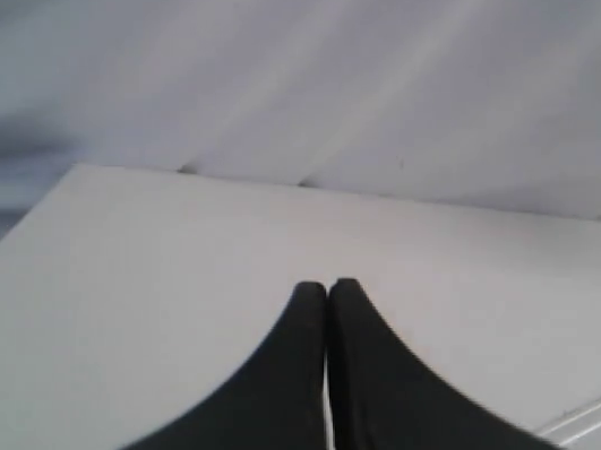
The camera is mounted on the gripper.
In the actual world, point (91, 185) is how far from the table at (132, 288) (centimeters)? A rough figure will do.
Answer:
about 26 cm
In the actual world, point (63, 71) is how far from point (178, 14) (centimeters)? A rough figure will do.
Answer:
about 21 cm
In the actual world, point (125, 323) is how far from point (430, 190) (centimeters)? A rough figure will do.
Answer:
about 45 cm
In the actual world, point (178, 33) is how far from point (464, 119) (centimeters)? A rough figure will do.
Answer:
about 39 cm
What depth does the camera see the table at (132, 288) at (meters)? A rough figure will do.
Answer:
about 0.71 m
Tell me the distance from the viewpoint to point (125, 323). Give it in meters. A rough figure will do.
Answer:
about 0.67 m
